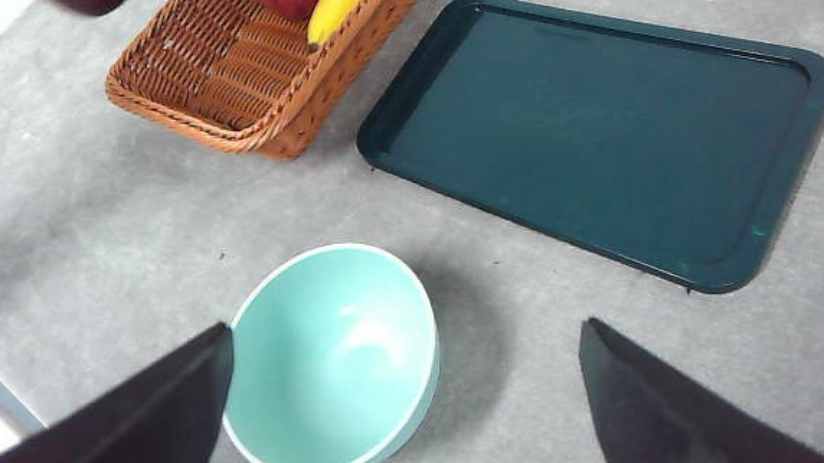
How long do you think the dark tray is? Tell me briefly.
=> Around 267 mm long.
